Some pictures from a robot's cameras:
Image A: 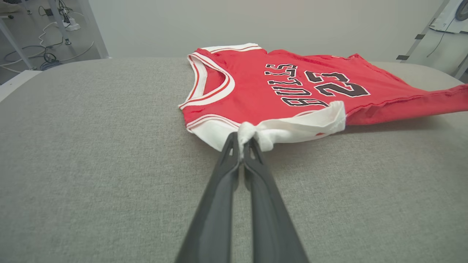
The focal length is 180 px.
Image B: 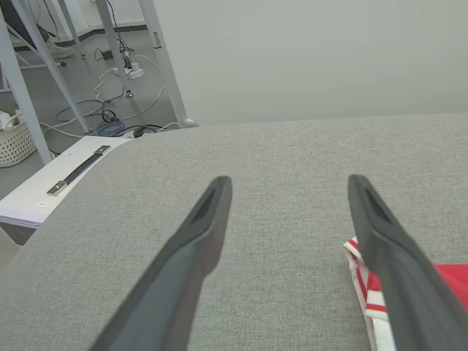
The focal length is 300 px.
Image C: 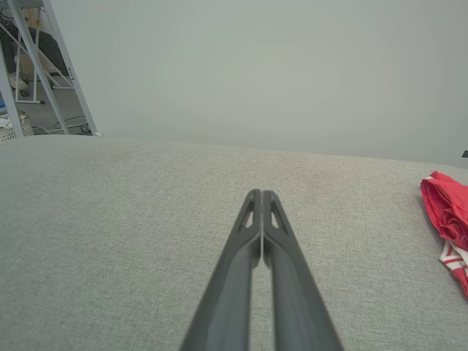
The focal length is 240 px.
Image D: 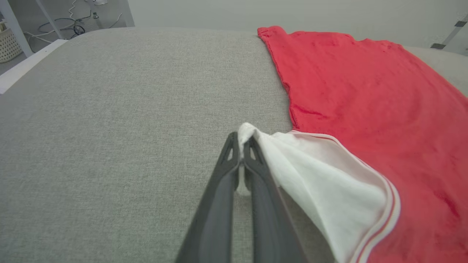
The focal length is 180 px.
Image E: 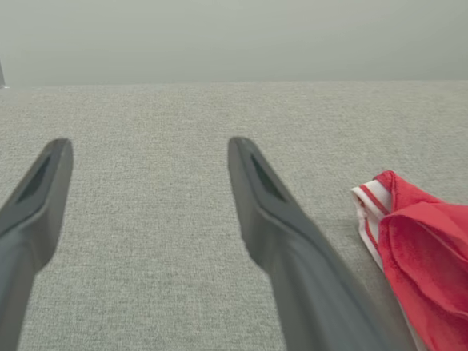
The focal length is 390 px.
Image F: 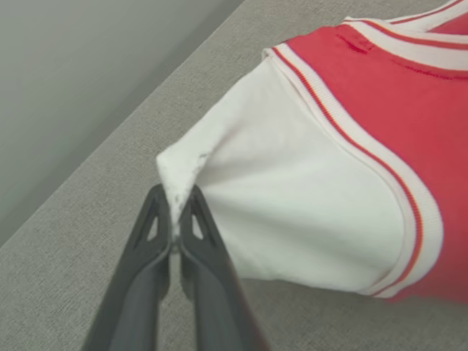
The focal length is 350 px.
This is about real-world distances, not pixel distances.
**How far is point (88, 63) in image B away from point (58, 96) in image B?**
57.3 centimetres.

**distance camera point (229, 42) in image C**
58.8 centimetres.

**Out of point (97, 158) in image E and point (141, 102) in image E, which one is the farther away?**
Point (141, 102) in image E.

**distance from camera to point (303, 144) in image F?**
15.3 centimetres.

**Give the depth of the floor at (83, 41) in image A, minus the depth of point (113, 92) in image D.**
103.2 centimetres.

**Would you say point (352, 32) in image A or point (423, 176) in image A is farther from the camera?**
Point (352, 32) in image A.

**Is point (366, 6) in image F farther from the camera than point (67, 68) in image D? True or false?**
True.

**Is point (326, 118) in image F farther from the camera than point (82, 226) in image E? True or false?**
False.

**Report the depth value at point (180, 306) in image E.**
23.8 centimetres.

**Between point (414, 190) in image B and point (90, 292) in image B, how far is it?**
33.2 centimetres.

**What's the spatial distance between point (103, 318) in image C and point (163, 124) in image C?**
64.7 centimetres.

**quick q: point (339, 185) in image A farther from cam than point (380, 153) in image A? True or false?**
False.

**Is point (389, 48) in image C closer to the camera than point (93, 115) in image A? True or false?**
False.

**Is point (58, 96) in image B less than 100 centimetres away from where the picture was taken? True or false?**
False.

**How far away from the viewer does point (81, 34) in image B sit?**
261.6 centimetres.

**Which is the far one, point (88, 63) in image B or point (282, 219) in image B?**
Point (88, 63) in image B.

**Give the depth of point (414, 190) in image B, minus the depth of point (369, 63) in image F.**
8.1 centimetres.

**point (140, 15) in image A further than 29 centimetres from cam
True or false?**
True.

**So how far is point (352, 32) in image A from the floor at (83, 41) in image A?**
168.7 centimetres.

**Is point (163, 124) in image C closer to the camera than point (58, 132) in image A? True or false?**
False.

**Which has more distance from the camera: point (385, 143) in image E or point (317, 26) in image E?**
Point (317, 26) in image E.

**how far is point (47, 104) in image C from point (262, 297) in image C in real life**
262.6 centimetres.

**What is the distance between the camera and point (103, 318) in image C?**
21.5 centimetres.

